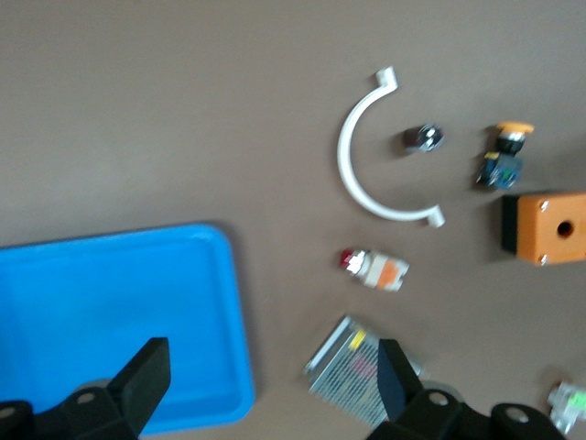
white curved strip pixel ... <346, 169>
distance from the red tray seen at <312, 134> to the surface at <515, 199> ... red tray not visible
